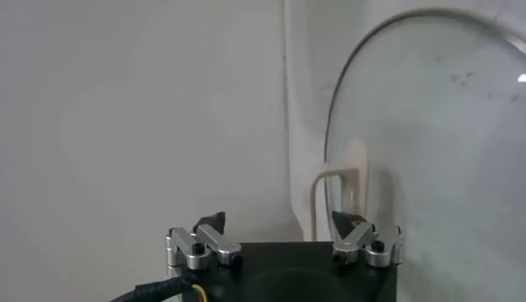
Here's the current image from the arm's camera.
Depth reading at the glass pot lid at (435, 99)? approx. 17.8cm
